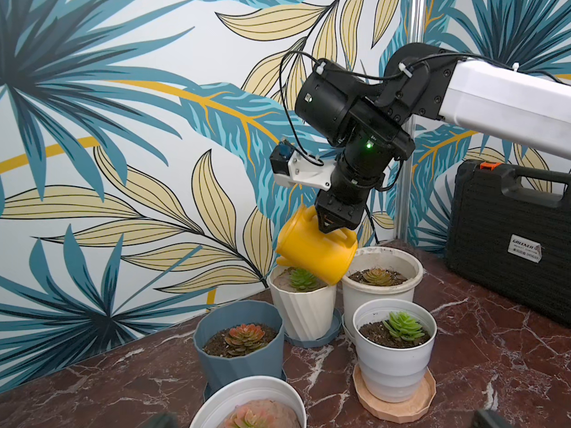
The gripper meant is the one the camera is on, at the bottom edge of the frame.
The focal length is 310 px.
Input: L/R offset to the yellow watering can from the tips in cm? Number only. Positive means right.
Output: -1.3
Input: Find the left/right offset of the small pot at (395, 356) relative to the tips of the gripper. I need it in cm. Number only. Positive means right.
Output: +10.2
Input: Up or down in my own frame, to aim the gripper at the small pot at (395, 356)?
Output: down
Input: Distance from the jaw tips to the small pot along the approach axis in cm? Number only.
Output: 26.2
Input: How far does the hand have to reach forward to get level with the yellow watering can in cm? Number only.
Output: 39.3
